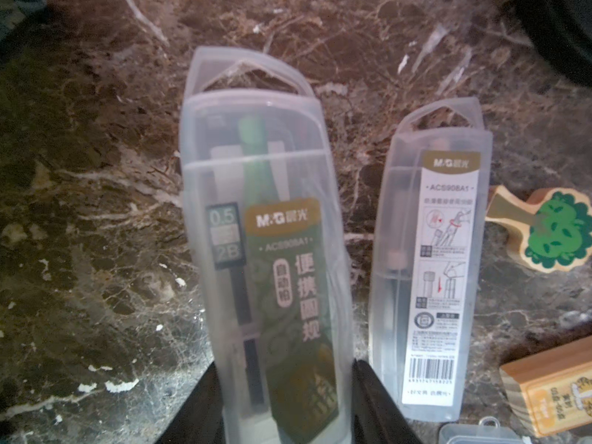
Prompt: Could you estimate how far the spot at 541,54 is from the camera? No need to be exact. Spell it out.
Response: Five inches

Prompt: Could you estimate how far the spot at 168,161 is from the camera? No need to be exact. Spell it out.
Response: Five inches

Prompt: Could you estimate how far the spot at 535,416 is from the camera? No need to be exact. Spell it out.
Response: Five inches

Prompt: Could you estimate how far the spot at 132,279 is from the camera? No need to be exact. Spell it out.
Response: Five inches

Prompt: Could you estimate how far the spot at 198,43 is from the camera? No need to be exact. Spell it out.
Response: Five inches

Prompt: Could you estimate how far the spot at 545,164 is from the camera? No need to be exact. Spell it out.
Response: Five inches

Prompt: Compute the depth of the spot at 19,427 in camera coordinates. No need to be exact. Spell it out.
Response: Six inches

